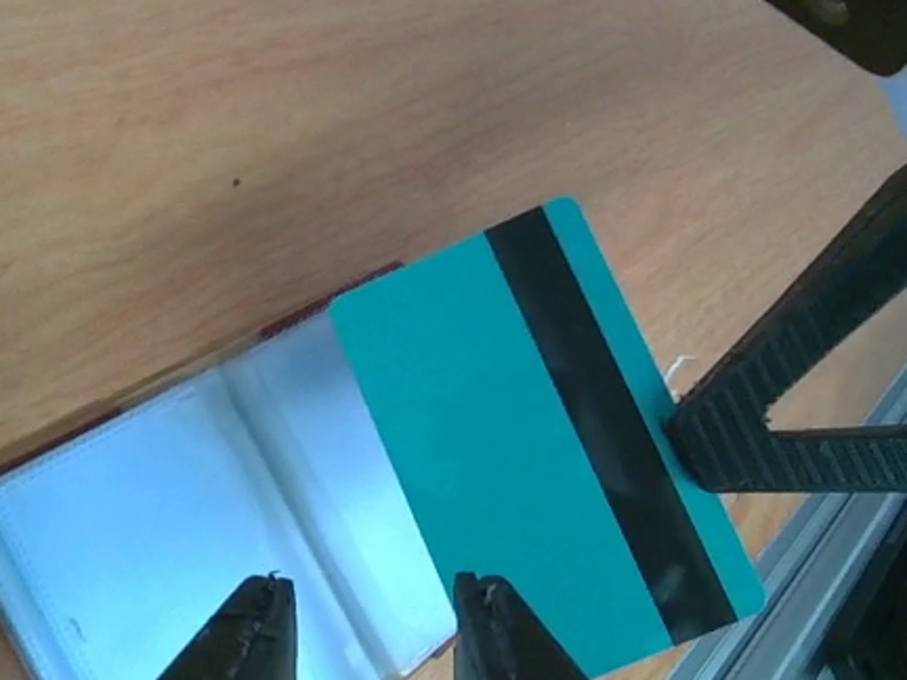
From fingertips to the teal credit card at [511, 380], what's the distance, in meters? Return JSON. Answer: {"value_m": 0.072}
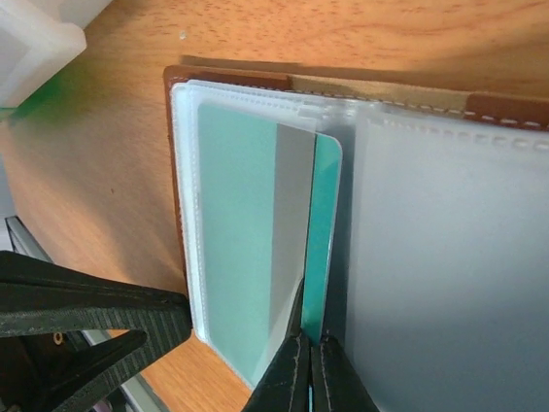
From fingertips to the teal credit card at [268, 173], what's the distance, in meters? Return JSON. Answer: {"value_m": 0.046}
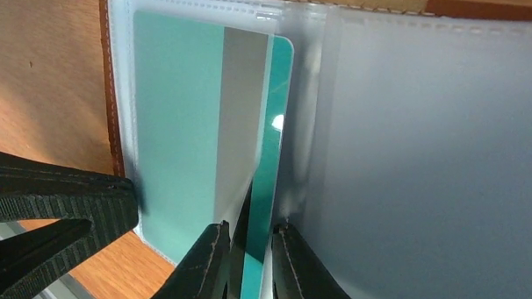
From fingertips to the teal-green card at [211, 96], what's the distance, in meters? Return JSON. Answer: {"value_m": 0.042}
